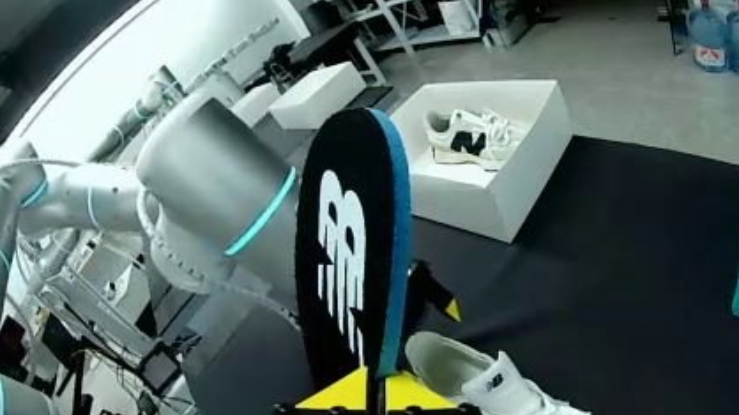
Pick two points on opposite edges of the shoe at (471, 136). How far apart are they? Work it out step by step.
True size ≈ 11.0 cm
Opposite edges: (469, 162), (473, 112)
Size in the image = √((473 − 469)² + (162 − 112)²) = 50 px
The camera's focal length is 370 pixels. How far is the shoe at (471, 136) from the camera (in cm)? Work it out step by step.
Distance = focal length × true size / size in the image = 370 × 11.0 / 50 = 81.4 cm
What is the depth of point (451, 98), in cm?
82.2
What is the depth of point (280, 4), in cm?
413.1
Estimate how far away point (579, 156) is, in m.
0.657
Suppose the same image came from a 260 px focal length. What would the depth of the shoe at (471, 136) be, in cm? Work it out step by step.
Distance = focal length × true size / size in the image = 260 × 11.0 / 50 = 57.2 cm
